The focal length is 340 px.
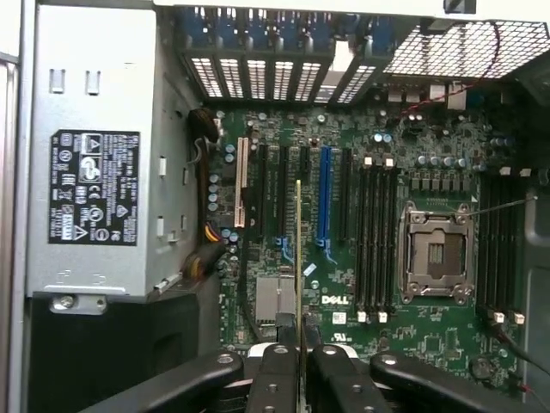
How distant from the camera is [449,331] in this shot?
34.0cm

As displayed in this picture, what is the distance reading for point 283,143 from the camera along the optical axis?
13.32 inches

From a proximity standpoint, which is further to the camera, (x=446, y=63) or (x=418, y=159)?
(x=418, y=159)

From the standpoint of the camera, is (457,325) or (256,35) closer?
(256,35)

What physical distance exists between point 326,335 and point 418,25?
27.5 cm

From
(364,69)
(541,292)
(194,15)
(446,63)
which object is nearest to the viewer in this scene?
(194,15)

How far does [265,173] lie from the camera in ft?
1.089

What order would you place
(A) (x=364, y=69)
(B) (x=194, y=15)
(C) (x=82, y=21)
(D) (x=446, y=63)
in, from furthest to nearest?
(D) (x=446, y=63) → (A) (x=364, y=69) → (B) (x=194, y=15) → (C) (x=82, y=21)

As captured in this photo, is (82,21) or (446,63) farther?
(446,63)

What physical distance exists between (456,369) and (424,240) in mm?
136

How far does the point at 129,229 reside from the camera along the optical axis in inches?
7.48

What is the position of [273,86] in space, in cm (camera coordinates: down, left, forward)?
(-10.8, 0.0, 29.3)

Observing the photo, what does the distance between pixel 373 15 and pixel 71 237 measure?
212mm

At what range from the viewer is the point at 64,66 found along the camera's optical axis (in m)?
0.188

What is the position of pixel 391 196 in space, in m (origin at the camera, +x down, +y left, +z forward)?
(-0.014, -0.117, 0.337)

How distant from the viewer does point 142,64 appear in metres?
0.191

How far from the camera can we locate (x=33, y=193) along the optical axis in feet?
0.616

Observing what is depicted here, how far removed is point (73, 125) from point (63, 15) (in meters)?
0.061

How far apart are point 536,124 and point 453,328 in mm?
220

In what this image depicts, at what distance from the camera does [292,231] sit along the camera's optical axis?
33.8 centimetres

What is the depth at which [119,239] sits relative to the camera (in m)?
0.190

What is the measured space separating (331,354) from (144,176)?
14.0 cm

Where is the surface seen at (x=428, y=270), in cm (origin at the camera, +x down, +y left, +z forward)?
(6.0, -15.4, 33.7)
